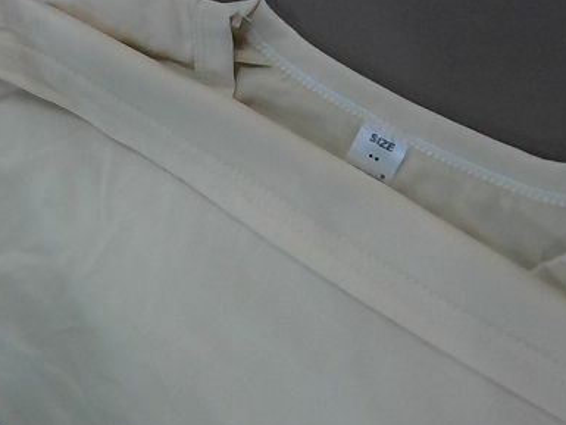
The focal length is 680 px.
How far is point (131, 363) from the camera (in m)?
0.35
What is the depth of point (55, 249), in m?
0.36
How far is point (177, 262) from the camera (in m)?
0.33
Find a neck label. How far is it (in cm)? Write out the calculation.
Pixel: (375, 149)
Edges: (353, 140), (402, 164)
Size in the image = sqrt((402 - 353)^2 + (164 - 140)^2) = 55 px
Real size ≈ 2.1 cm
Depth = focal length * real size / size in the image = 680 * 2.1 / 55 = 26.0 cm
